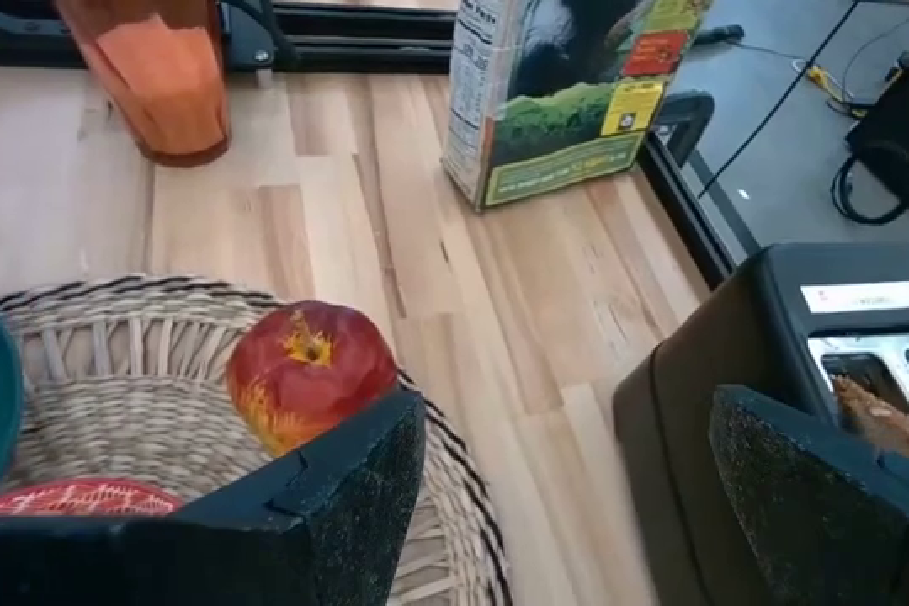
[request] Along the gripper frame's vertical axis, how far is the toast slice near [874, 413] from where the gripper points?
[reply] 4.7 centimeters down
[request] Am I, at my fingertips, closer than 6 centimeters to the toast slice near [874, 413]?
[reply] nope
